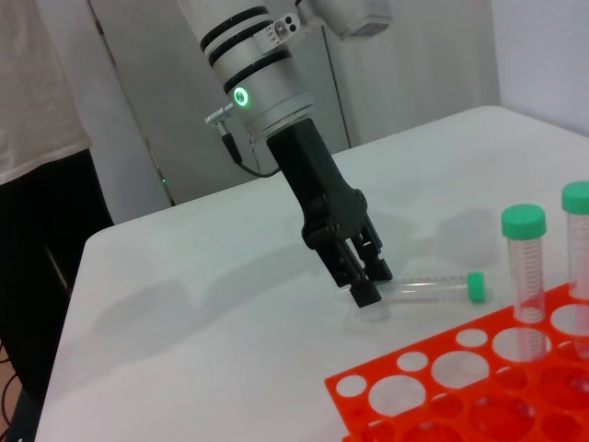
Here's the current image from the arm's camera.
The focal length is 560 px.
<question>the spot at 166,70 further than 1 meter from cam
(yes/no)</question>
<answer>Yes.</answer>
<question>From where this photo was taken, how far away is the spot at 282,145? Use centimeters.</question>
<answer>Approx. 41.1 centimeters.</answer>
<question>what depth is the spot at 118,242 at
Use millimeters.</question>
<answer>Approx. 709 millimeters.</answer>
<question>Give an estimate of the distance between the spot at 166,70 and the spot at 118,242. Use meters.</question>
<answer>Approx. 1.080 meters.</answer>
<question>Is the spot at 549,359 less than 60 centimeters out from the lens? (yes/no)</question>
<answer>Yes.</answer>
